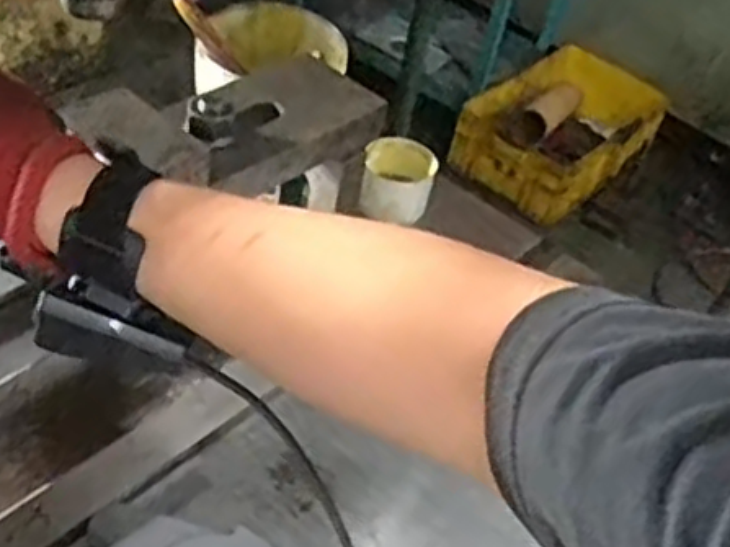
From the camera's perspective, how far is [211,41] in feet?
2.830

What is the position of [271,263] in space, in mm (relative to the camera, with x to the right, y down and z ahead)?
(-36, -4, 366)

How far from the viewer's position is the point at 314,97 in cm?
75.8

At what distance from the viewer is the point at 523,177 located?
2.489m

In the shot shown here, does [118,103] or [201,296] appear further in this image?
[118,103]

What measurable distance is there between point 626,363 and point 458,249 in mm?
86

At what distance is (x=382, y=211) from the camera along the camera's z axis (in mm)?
887

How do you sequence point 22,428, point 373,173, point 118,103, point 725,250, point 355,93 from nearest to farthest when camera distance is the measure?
point 22,428 < point 118,103 < point 355,93 < point 373,173 < point 725,250

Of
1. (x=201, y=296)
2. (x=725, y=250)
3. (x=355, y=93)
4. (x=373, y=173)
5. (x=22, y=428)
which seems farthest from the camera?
(x=725, y=250)

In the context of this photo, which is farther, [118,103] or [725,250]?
[725,250]

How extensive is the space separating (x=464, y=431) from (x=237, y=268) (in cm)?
10.7

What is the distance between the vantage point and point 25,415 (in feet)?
1.492

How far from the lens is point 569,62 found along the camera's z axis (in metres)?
2.817

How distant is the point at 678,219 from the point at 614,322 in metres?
2.392

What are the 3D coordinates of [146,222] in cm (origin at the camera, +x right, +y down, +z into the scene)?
(-8.9, -2.1, 38.4)

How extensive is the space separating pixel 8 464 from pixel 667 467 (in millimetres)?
319

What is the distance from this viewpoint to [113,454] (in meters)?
0.498

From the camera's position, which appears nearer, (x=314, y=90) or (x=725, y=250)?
(x=314, y=90)

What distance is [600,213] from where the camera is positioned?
8.577 ft

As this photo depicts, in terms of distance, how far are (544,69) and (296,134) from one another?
2263mm

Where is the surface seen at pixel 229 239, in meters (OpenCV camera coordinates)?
(-0.053, -0.013, 0.372)

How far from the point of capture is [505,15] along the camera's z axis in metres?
2.871

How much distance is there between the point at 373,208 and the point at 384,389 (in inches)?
21.12
